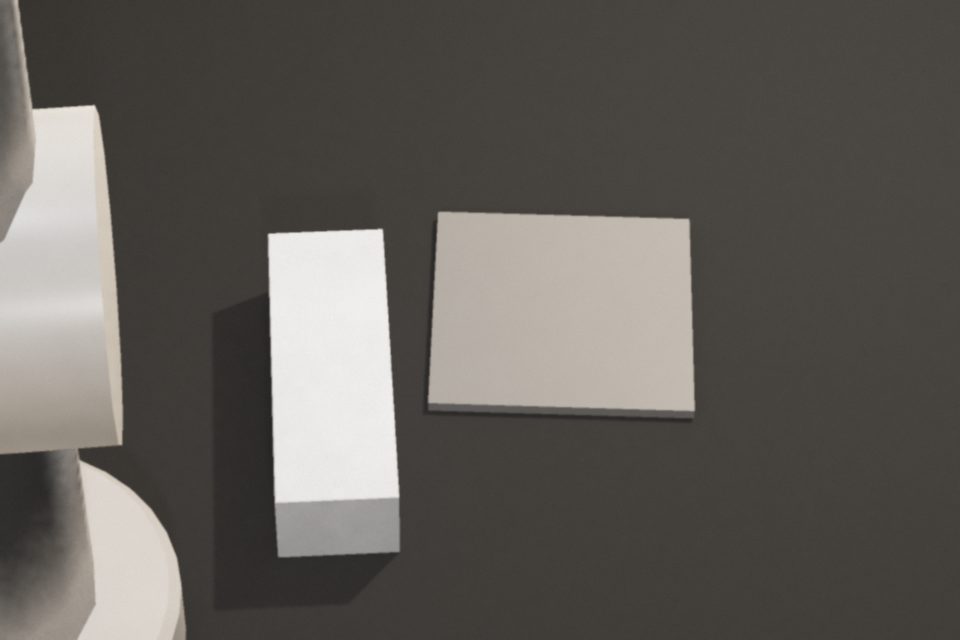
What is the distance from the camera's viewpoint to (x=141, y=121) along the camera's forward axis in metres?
1.24

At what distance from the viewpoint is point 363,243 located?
3.749 feet

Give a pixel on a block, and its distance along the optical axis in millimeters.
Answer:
(332, 395), 1090 millimeters

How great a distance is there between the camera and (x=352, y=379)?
1095 millimetres

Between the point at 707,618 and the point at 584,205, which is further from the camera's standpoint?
the point at 584,205

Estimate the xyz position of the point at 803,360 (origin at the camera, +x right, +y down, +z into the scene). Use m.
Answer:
(0.128, 0.016, 1.149)

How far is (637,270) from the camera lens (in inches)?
46.23

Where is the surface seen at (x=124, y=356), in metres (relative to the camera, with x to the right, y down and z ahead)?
(-0.140, 0.014, 1.146)

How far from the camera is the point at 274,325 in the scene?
1.11 metres

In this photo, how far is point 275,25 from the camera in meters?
1.28

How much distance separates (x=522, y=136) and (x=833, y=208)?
0.14 meters

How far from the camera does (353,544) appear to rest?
107.7cm

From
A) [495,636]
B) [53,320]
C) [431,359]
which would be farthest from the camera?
[431,359]

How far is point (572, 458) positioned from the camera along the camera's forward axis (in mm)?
1114

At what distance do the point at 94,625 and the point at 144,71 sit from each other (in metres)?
0.32

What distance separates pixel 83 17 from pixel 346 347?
0.839 feet

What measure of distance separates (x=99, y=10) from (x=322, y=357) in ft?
0.84

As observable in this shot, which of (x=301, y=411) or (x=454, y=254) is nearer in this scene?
(x=301, y=411)
